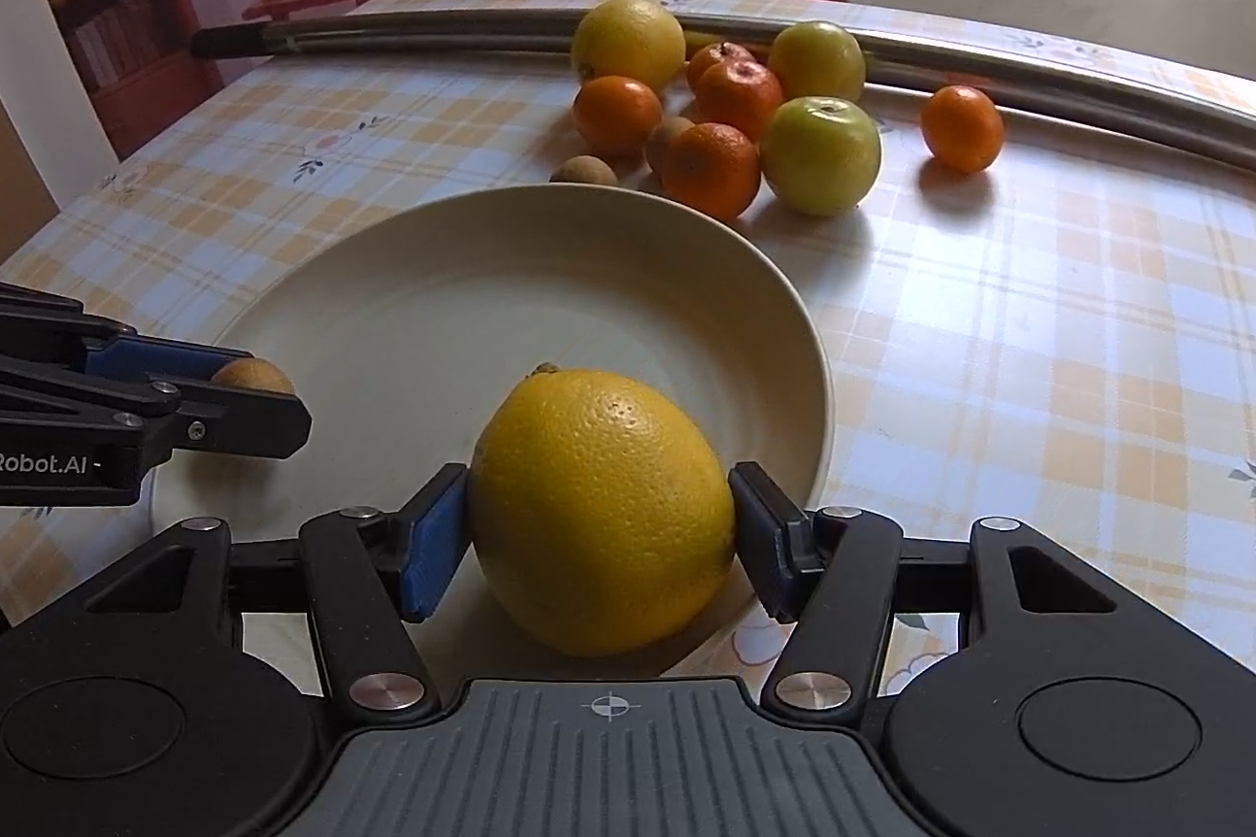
Drag the green fruit located at x=820, y=149 horizontally toward the nearest side edge of the frame. Which of its sides is at the front, right or left?
1. right
2. left
Answer: 1
Of the two sideways gaps around the cream plate located at x=411, y=328, is the gap to the left border the smaller one?
1. no
2. yes
Answer: 2
